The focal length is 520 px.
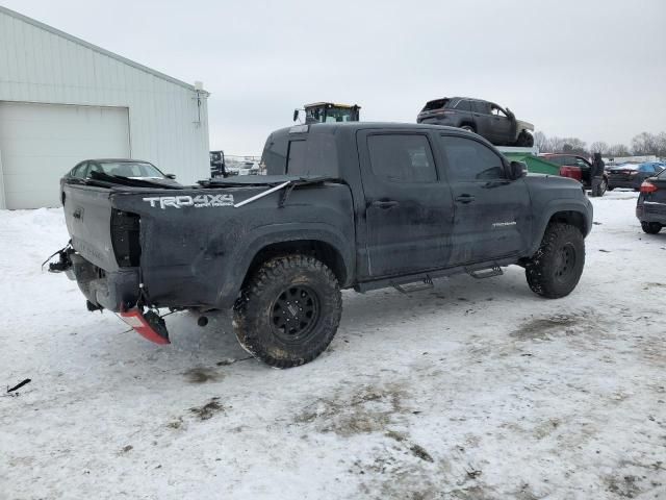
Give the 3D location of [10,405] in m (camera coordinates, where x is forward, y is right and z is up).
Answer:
(3.41, -2.12, -1.02)

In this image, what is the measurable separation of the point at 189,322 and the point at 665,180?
920cm

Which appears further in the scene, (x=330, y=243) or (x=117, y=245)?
(x=330, y=243)

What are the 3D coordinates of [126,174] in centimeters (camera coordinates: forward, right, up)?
(1189, -475, 173)

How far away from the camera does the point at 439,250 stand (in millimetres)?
4762

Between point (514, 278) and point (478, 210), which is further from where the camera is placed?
point (514, 278)

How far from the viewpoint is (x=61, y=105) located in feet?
49.6

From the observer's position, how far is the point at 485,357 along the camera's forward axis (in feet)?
13.5

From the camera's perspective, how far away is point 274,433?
119 inches

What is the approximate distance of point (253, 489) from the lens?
2.49 meters

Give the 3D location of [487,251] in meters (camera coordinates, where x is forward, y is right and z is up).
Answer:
(5.19, 1.55, -0.02)

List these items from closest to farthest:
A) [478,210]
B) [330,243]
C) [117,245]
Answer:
[117,245] < [330,243] < [478,210]

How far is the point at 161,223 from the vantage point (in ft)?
10.9

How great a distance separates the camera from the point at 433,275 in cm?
483

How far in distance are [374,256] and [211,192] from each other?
1.51 meters

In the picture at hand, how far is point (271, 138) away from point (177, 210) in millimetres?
2079

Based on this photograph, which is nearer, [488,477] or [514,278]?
[488,477]

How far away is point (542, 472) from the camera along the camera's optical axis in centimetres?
258

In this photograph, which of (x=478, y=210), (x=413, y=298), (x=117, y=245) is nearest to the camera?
(x=117, y=245)

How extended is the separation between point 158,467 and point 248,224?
1.65 metres

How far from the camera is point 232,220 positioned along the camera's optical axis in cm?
357

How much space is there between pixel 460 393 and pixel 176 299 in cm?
201

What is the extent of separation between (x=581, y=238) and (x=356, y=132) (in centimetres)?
323
